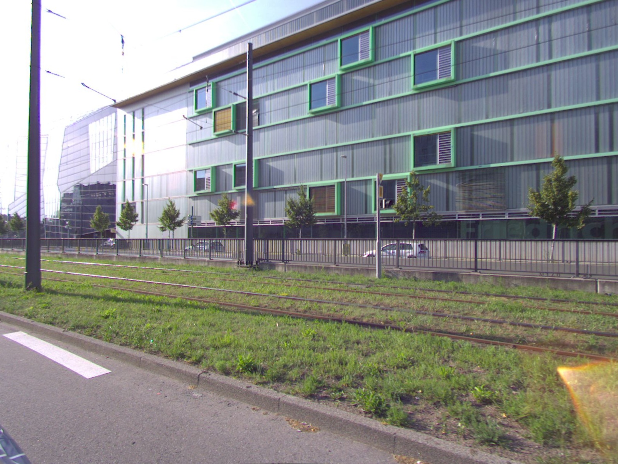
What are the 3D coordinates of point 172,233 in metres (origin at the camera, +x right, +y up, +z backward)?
(-19.78, -0.24, -55.06)

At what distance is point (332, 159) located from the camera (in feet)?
132

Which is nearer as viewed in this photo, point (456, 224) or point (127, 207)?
point (456, 224)

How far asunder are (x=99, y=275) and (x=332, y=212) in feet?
90.6

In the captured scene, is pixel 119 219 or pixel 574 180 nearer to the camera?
pixel 574 180

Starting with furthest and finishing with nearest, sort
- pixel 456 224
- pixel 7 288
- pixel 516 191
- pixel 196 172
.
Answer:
pixel 196 172
pixel 456 224
pixel 516 191
pixel 7 288

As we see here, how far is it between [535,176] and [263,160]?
2750 centimetres

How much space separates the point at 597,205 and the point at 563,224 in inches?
214

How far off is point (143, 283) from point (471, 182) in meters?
28.5

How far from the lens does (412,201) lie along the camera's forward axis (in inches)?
1233

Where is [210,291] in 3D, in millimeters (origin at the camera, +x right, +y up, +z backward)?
(-2560, -1502, -9857)

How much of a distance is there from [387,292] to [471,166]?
26316 mm

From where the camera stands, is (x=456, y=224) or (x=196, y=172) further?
(x=196, y=172)

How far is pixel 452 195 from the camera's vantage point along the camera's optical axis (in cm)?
3362

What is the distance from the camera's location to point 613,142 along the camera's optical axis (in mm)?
27825

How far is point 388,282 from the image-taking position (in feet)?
39.4

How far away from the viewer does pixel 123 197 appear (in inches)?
2468

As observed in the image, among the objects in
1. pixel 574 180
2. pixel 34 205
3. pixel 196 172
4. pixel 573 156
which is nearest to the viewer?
pixel 34 205

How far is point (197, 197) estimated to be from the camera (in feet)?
170

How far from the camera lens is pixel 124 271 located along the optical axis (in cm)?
1727

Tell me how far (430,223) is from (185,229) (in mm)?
35568

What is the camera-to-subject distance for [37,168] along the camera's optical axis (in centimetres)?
972

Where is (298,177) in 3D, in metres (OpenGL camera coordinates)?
(-1.20, 5.86, -42.74)
